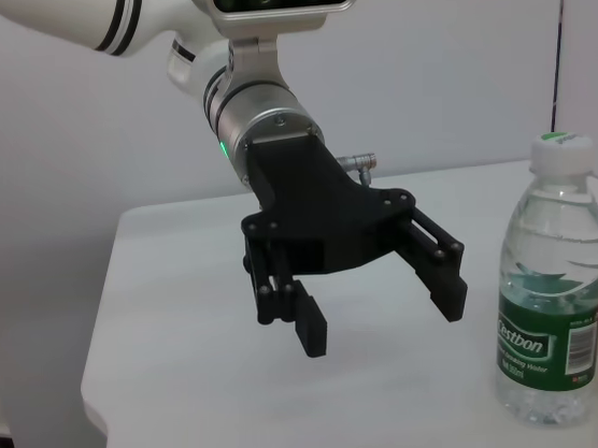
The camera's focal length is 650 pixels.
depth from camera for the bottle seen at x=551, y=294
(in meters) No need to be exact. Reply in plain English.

From the lens, the bottle seen at x=551, y=294 is about 0.37 m away.

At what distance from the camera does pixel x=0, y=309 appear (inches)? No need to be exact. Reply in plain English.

Pixel x=0, y=309 is at a depth of 35 in.

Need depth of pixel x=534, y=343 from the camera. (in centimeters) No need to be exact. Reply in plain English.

Seen from the camera, pixel x=534, y=343 lies at a depth of 38 cm.

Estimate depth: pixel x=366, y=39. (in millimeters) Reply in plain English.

From the viewpoint of this photo, pixel x=366, y=39 is 824 mm away.

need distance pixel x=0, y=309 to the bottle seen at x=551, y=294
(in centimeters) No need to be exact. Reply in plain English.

The 3D distance between pixel x=0, y=309 and the bottle seen at x=551, y=294 comes to 76 cm.

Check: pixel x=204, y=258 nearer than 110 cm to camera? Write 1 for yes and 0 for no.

1

